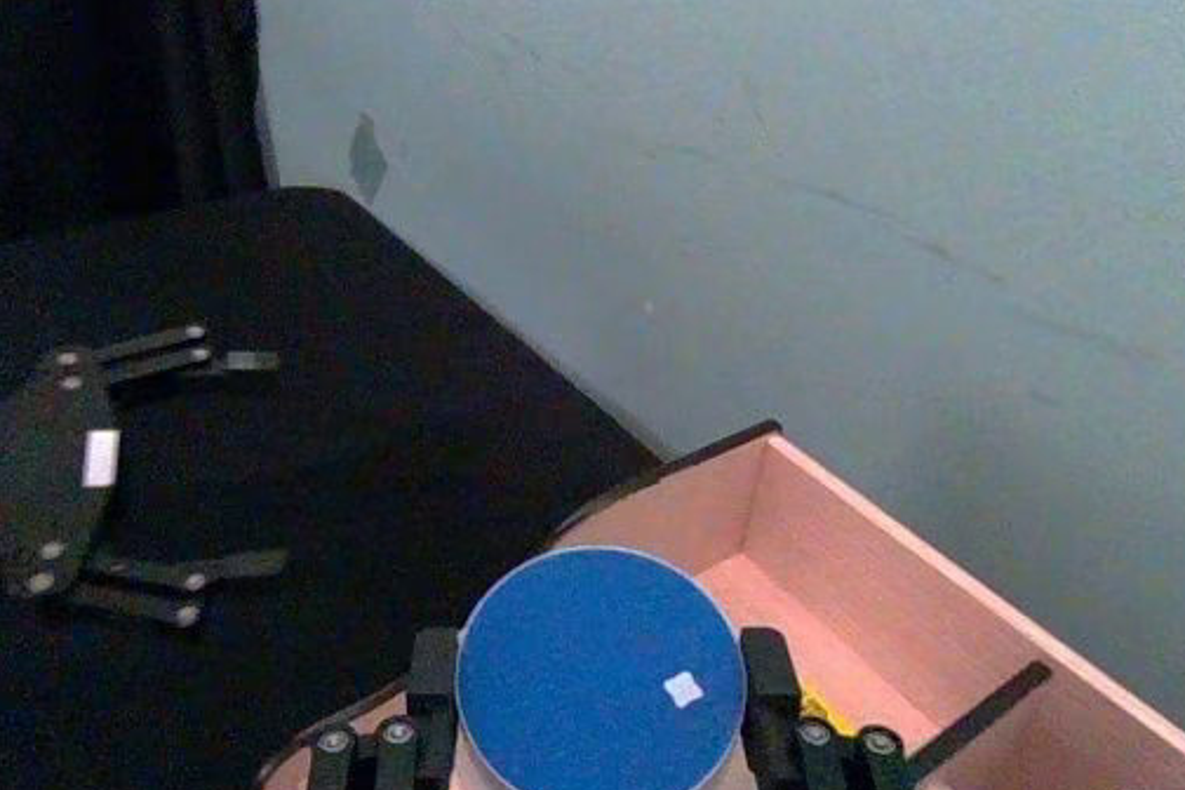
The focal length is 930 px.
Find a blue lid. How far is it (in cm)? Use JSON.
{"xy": [600, 671], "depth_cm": 15.1}
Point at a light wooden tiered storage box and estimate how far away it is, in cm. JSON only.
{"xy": [899, 640], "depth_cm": 28.5}
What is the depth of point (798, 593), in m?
0.320
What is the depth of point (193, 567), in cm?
28.1
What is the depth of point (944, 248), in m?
0.339
